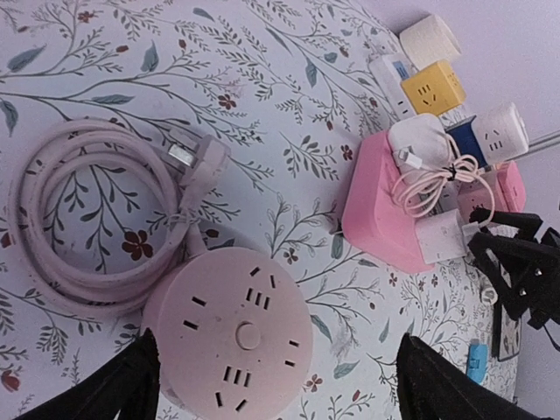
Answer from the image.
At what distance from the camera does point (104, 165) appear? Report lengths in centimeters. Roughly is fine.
Roughly 16 centimeters.
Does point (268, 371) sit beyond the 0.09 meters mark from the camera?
Yep
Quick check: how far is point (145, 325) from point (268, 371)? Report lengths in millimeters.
That's roughly 69 millimeters.
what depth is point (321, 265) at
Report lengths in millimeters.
Somewhere near 232 millimeters.
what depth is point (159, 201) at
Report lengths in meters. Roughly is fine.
It's roughly 0.17 meters from the lens.
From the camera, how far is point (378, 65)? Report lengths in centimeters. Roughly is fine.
Maybe 34 centimeters.
